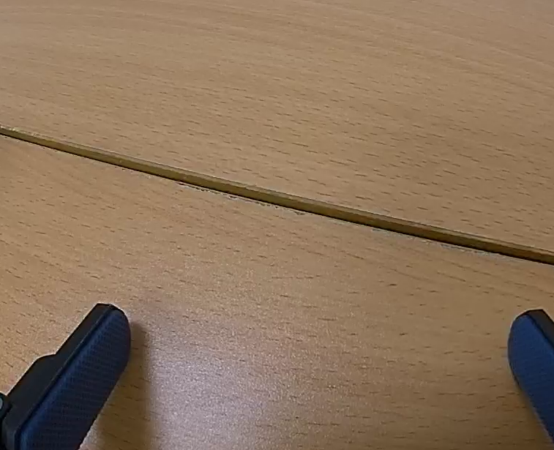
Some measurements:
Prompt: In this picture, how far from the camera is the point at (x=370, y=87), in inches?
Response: 6.1 in

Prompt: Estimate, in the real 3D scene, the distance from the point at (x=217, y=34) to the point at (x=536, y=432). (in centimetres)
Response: 18.3 cm

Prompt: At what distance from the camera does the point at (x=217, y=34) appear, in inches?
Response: 7.0 in

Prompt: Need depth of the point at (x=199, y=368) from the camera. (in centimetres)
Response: 11.1 cm

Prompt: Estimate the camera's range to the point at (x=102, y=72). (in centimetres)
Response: 17.2 cm

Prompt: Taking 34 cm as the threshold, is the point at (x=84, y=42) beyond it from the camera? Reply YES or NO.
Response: NO

